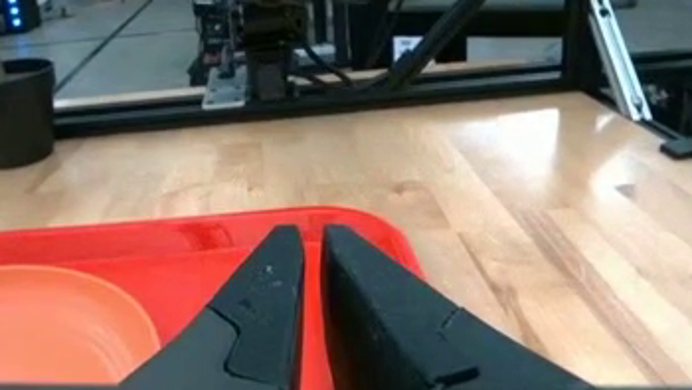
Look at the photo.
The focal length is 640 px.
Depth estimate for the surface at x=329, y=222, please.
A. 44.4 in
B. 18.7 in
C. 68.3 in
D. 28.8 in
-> B
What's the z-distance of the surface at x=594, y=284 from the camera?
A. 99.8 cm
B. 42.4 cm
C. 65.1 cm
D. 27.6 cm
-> B
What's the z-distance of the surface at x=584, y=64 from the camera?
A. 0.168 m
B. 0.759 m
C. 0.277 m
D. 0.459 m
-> B
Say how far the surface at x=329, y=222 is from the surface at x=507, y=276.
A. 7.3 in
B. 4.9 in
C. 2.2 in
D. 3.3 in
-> B
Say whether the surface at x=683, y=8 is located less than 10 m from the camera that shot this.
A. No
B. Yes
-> B
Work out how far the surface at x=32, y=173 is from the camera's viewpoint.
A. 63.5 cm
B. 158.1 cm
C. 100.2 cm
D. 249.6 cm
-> A
